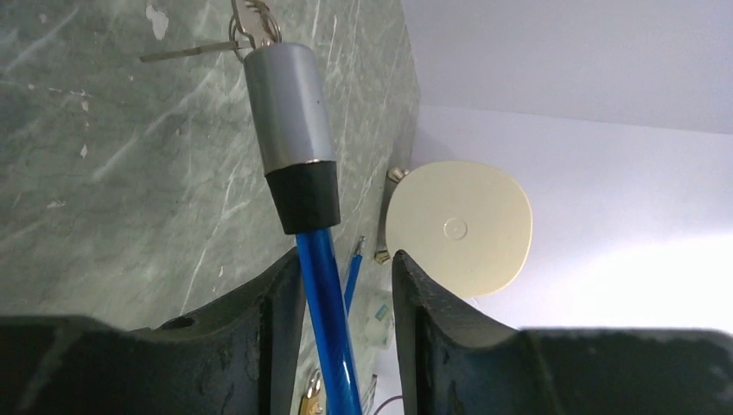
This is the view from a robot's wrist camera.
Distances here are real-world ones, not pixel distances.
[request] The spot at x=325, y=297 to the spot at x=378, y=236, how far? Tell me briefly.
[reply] Around 55.2 cm, point to point.
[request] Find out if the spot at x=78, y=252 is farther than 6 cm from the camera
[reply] Yes.
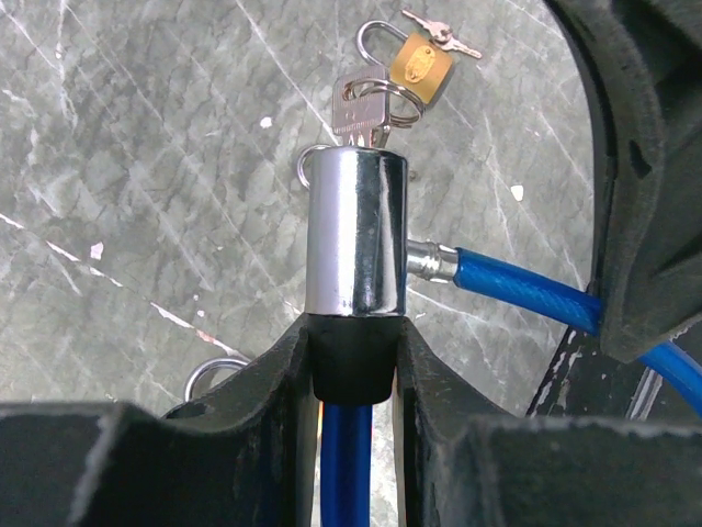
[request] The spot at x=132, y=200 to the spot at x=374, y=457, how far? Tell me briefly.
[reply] Around 19.1 cm, point to point.
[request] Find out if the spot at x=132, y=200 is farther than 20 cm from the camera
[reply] Yes.
